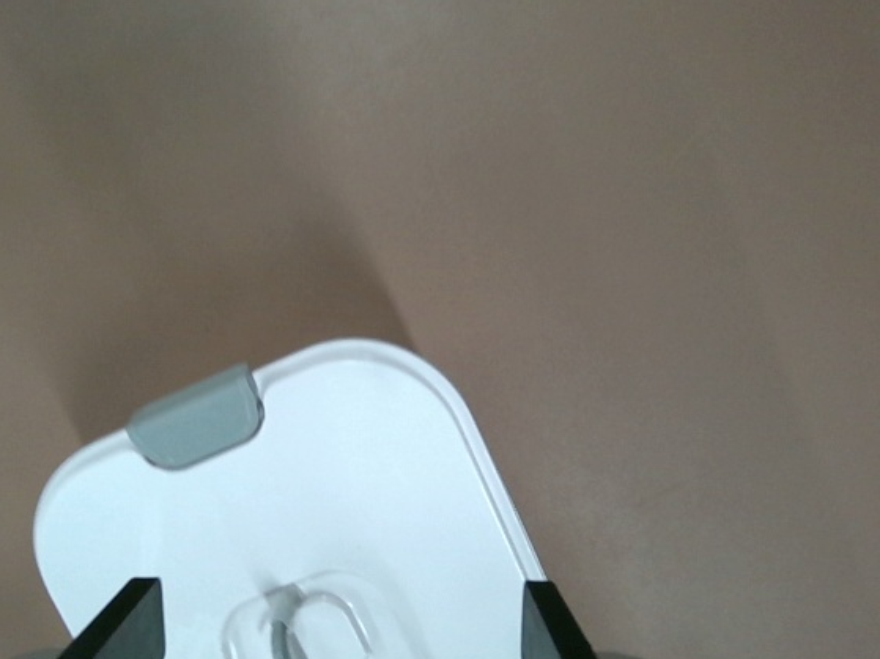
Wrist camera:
required lateral move for the grey clip at pixel (x=216, y=414) ... Left.
fingertip-to-lid at pixel (x=342, y=557) distance ... 139 mm.
Camera frame vertical offset sign from the tool axis for the grey clip at pixel (x=216, y=414) ... Up.
